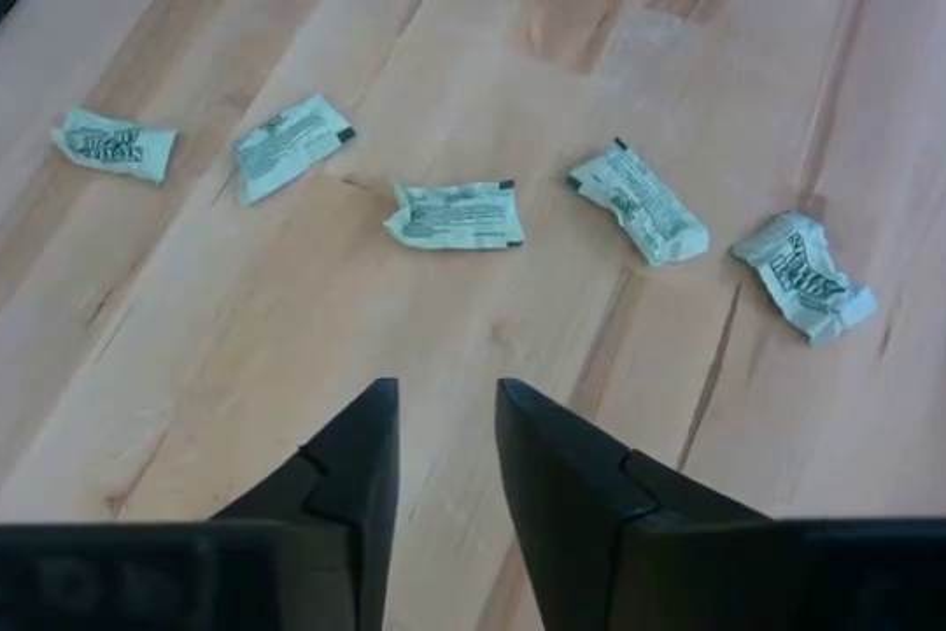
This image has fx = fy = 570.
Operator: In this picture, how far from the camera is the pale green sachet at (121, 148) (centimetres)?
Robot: It's roughly 24.9 cm from the lens.
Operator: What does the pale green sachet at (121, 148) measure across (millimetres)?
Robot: Maybe 24 mm.
